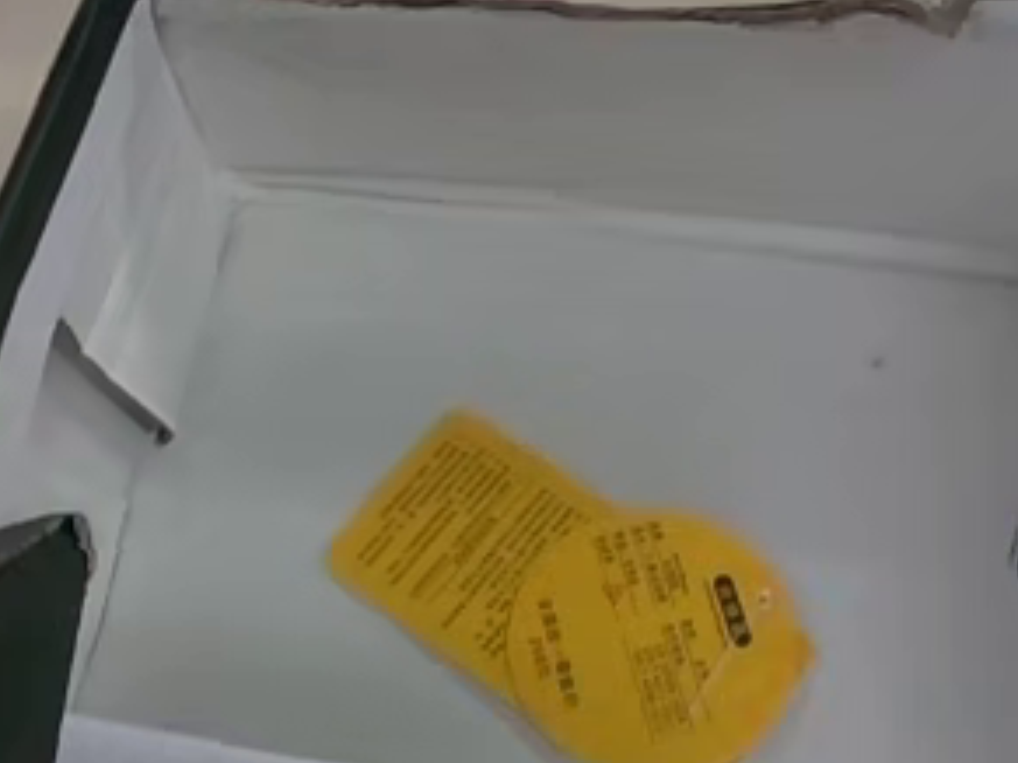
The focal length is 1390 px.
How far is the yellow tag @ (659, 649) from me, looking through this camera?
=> Its depth is about 21 centimeters.
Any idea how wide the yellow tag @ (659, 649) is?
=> My estimate is 4 centimeters.
